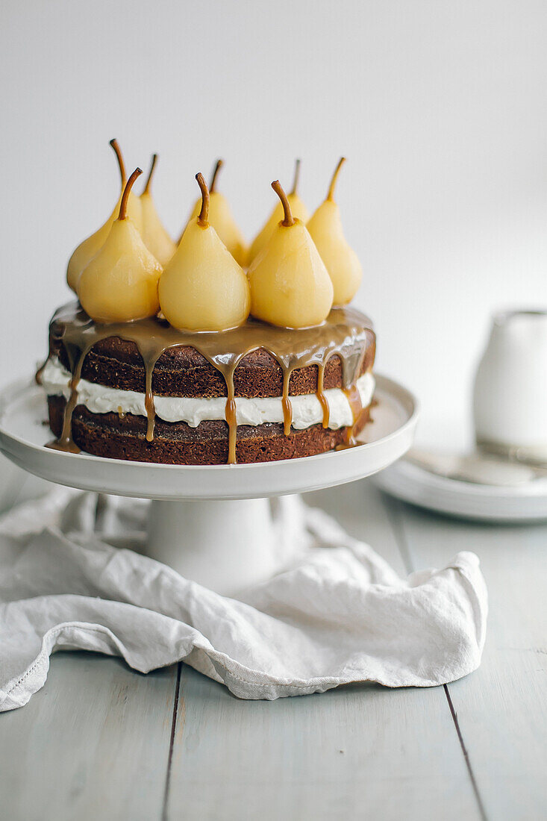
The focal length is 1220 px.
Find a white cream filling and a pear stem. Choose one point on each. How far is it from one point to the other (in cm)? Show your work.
White cream filling: pixel (207, 404), depth ≈ 75.8 cm
Pear stem: pixel (204, 201), depth ≈ 75.3 cm
Gap across the image ≈ 12.5 cm
Depth gap = 75.8 - 75.3 = 0.5 cm
Total distance = √(gap across the image² + depth gap²) = √(12.5² + 0.5²) = 12.5 cm
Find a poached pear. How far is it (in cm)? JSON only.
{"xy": [204, 279], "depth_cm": 75.2}
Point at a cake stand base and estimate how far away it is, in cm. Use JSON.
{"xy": [213, 540], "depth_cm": 83.3}
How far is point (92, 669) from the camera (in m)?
0.765
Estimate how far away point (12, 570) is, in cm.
83.2
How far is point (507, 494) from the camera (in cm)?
95.4
